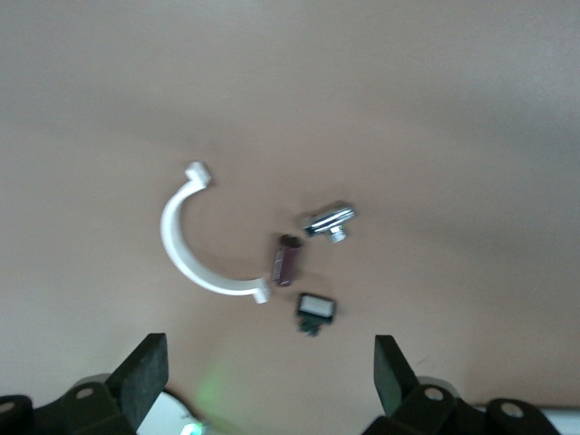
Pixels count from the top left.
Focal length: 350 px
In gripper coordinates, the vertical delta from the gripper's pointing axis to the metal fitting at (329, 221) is 0.041 m up.
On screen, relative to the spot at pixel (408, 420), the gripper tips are higher.
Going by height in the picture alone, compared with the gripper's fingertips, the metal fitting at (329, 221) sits higher.
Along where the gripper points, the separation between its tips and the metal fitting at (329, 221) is 0.242 m.
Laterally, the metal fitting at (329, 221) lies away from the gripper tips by 0.051 m to the right.
